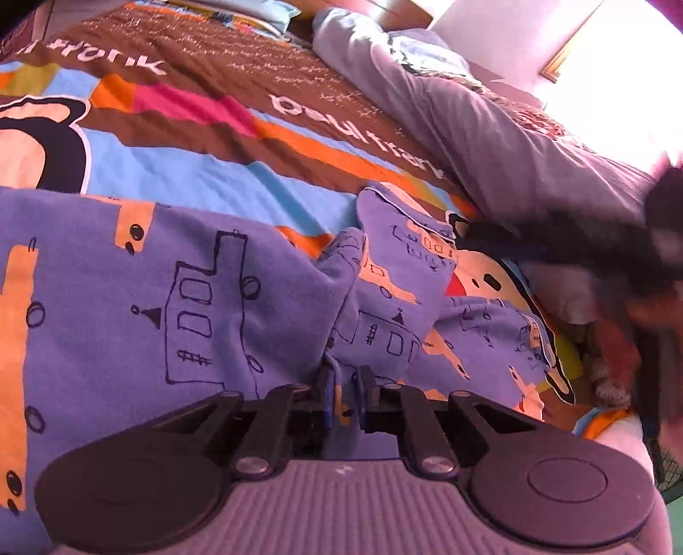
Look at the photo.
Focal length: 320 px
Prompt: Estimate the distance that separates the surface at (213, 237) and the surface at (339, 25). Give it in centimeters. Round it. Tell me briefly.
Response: approx 134 centimeters

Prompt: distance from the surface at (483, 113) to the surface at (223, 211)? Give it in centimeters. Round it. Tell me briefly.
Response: Just about 64 centimeters.

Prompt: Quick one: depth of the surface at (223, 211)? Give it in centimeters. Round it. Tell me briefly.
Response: Around 21 centimeters.

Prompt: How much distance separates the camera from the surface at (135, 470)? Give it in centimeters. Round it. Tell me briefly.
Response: Close to 5 centimeters.

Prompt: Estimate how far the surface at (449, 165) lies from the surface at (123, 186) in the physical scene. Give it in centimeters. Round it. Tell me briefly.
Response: I get 66 centimeters.

